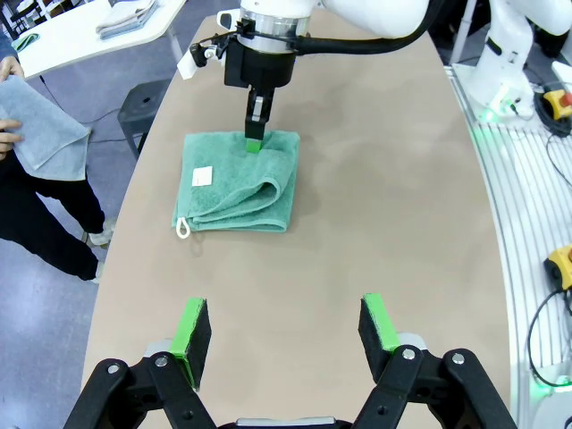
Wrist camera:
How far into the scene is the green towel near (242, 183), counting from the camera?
47.0 centimeters
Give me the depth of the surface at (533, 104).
67.6 centimeters
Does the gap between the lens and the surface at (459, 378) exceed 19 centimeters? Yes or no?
no
